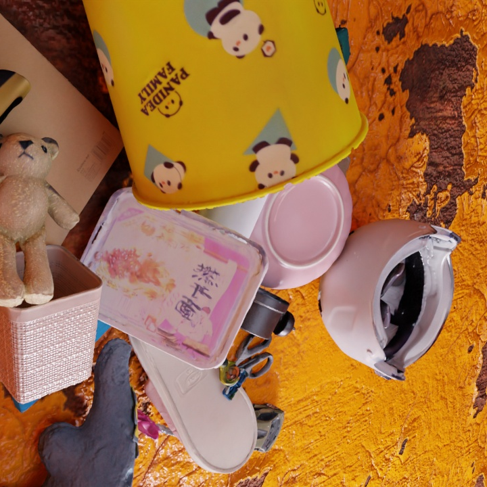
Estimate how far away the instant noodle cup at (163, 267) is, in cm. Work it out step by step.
Edge pixels: (89, 238), (246, 313)
True size ≈ 17.8 cm
Size in the image = √((246 - 89)² + (313 - 238)²) = 174 px
Focal length ≈ 620 px
Depth = focal length × true size / size in the image = 620 × 17.8 / 174 = 63.4 cm
